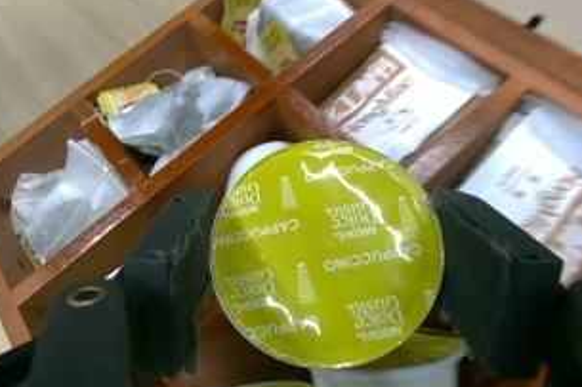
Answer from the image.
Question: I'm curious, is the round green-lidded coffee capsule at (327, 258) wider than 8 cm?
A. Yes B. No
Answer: B

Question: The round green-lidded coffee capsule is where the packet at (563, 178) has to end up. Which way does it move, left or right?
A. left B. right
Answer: A

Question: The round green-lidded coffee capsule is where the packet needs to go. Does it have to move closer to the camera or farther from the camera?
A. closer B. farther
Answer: A

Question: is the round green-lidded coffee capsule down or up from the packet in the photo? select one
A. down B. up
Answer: A

